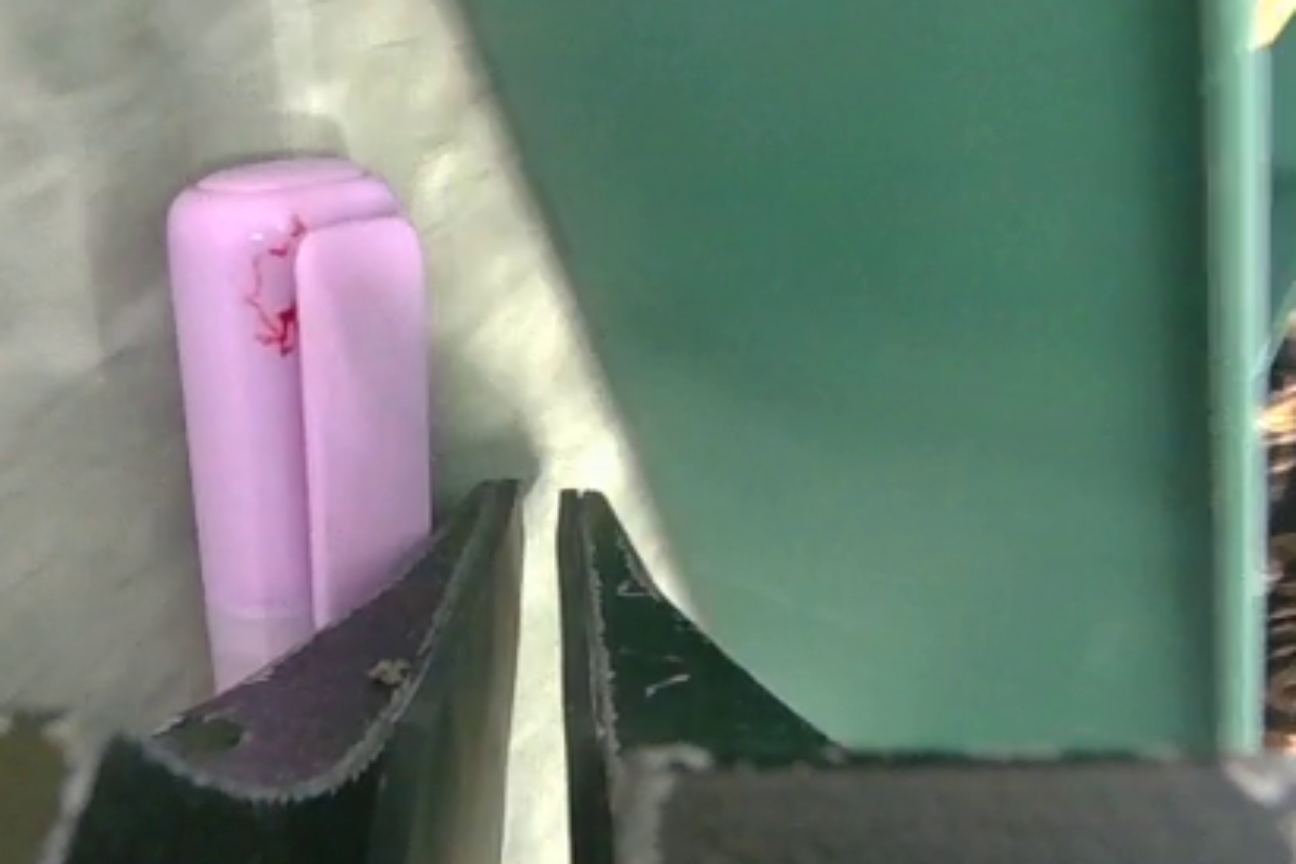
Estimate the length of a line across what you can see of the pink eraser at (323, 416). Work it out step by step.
Actual size ≈ 2.3 cm
Opposite edges: (186, 431), (427, 406)
Size in pixels = √((427 - 186)² + (431 - 406)²) = 242 px
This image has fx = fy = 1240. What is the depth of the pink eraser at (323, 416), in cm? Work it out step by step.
Distance from the camera = focal length · actual size / size in pixels = 1240 · 2.3 / 242 = 11.8 cm
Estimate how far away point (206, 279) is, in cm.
10.8
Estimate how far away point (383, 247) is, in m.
0.115
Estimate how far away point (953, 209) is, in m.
0.104
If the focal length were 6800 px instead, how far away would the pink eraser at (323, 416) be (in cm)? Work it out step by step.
Distance from the camera = focal length · actual size / size in pixels = 6800 · 2.3 / 242 = 64.6 cm
